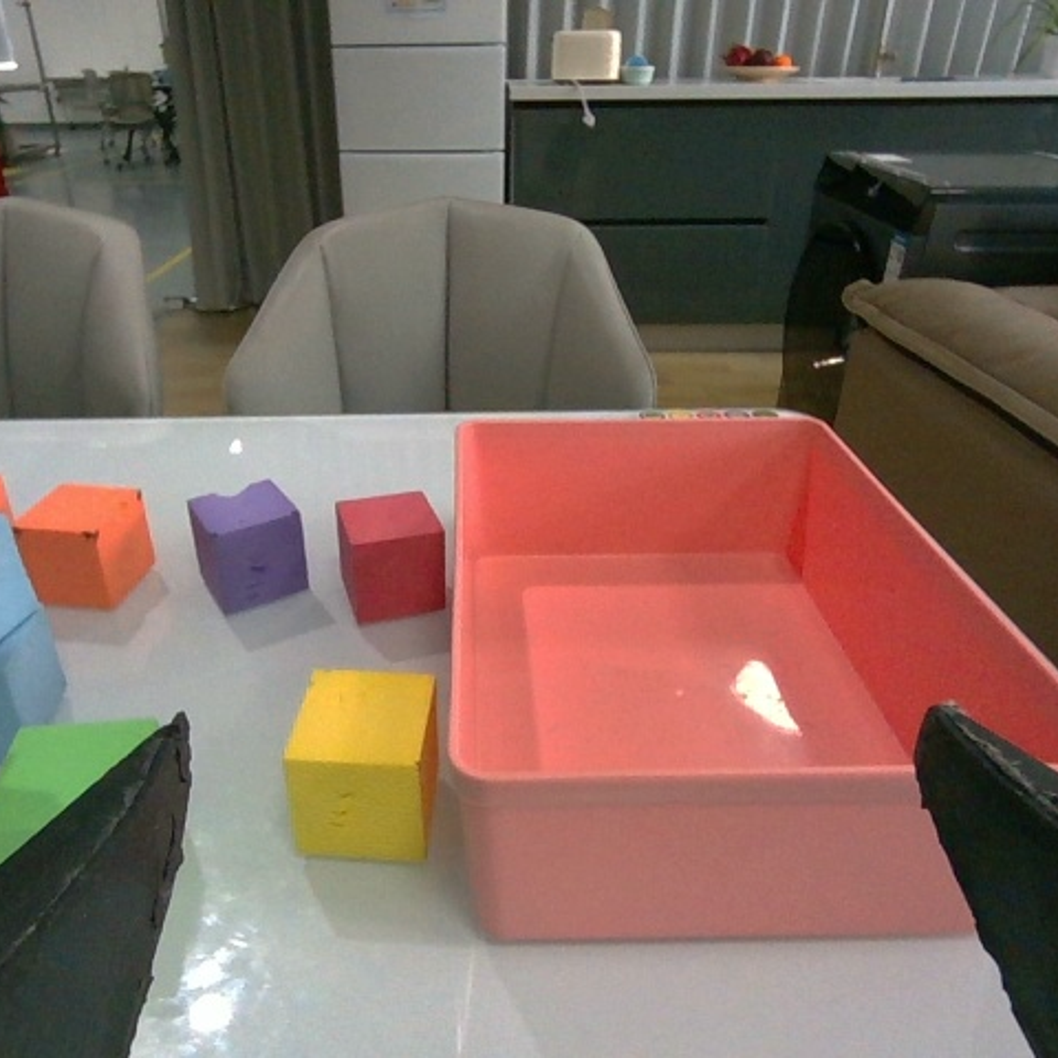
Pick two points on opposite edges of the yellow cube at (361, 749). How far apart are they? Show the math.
Real size ~ 8.7 cm
Opposite edges: (361, 671), (361, 860)
Apparent size = 860 - 671 = 189 px
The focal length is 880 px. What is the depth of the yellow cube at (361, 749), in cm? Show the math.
Depth = focal length * real size / apparent size = 880 * 8.7 / 189 = 40.5 cm
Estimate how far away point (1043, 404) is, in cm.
113.3
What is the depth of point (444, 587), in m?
0.571
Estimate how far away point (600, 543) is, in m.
0.630
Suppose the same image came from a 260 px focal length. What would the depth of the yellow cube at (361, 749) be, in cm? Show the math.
Depth = focal length * real size / apparent size = 260 * 8.7 / 189 = 12.0 cm
